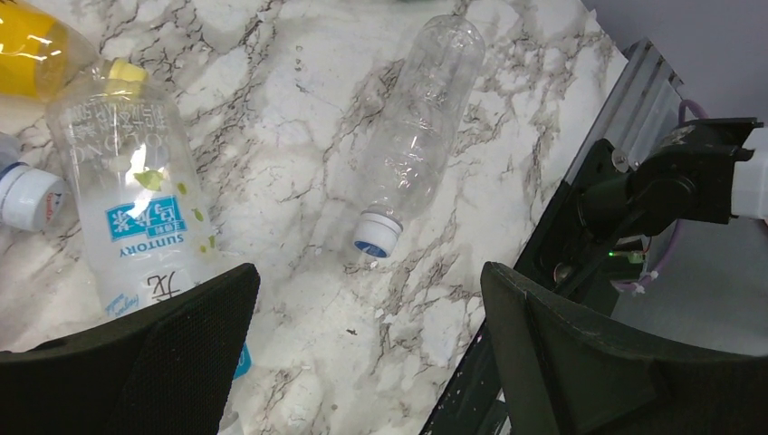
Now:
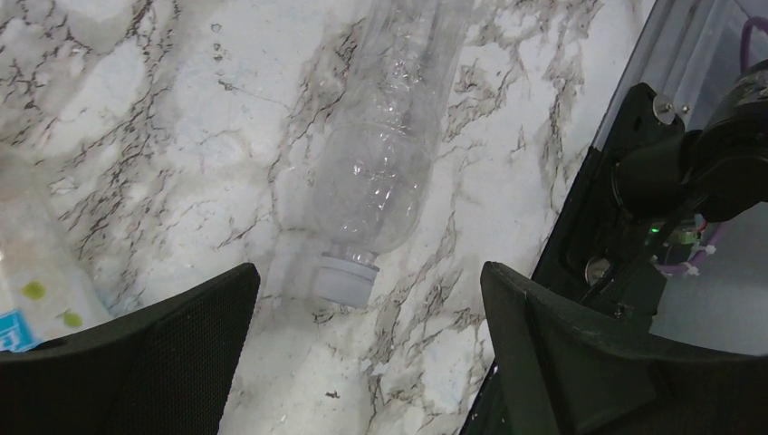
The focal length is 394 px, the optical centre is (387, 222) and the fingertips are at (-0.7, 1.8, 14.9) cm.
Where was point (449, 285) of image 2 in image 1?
[448, 264]
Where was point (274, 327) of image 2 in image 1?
[314, 269]
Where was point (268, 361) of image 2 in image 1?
[307, 294]
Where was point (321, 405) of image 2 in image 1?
[342, 338]
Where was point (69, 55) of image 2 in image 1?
[199, 51]
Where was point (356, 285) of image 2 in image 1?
[387, 234]
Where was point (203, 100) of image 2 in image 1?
[284, 95]
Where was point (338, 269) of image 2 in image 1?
[376, 221]
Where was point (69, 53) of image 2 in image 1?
[199, 49]
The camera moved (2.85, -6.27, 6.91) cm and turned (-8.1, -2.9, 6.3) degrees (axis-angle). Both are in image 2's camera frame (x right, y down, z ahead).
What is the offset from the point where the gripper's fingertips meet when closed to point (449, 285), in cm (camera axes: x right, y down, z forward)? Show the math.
Same point in image 1: (448, 264)
Lens distortion: small
Corrected for the turn = (448, 264) rotated by (8.1, 2.9, -6.3) degrees = (470, 200)
Shift in y = 200 - 285 = -85 px
Pixels from centre = 200 - 222 = -22 px
Depth = (focal length × move down - pixels from centre × move ahead) / shift = (394 × (-6.27) - (-22) × 6.91) / (-85) = (-2470.38 - (-152.02)) / (-85) = -2318.36 / (-85) = 27.3 cm
Right of the camera = (x - centre x) × depth / focal length = (449 - 387) × 27.3 / 394 = 4.3 cm
Down from the camera = (y - centre y) × depth / focal length = (285 - 222) × 27.3 / 394 = 4.4 cm
Offset = (right, down, depth) - fingertips = (4.3, 4.4, 27.3) - (-0.7, 1.8, 14.9) = (5.0, 2.6, 12.4) cm
Is that point where the fingertips would close? no
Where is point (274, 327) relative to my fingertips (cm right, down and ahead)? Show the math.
Same point in image 1: (314, 269)
Lens distortion: small
Corrected for the turn = (314, 269) rotated by (8.1, 2.9, -6.3) degrees = (337, 220)
Shift in y = 220 - 327 = -107 px
Pixels from centre = 220 - 222 = -2 px
Depth = (focal length × move down - pixels from centre × move ahead) / shift = (394 × (-6.27) - (-2) × 6.91) / (-107) = (-2470.38 - (-13.82)) / (-107) = -2456.56 / (-107) = 23.0 cm
Right of the camera = (x - centre x) × depth / focal length = (274 - 387) × 23.0 / 394 = -6.6 cm
Down from the camera = (y - centre y) × depth / focal length = (327 - 222) × 23.0 / 394 = 6.1 cm
Offset = (right, down, depth) - fingertips = (-6.6, 6.1, 23.0) - (-0.7, 1.8, 14.9) = (-5.9, 4.3, 8.1) cm
Is that point where the fingertips would close? no
